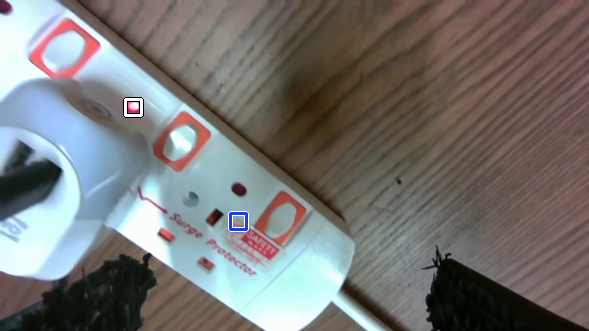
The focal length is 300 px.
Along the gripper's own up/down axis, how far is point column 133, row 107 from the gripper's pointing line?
4.2 cm up.
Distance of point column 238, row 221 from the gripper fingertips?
4.6 cm.
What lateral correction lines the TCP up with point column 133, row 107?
6.4 cm left.
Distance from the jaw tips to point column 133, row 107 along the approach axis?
4.6 cm.
